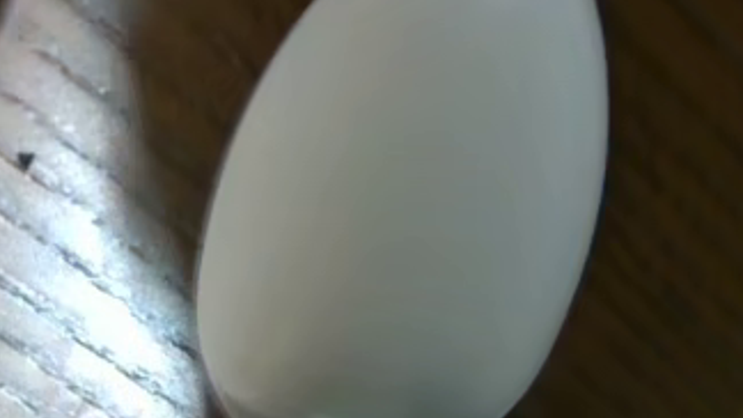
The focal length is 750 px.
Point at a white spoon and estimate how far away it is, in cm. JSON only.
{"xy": [407, 203], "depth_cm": 7.0}
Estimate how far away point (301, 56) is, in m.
0.065
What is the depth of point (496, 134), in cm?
6.7
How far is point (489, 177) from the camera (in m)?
0.069
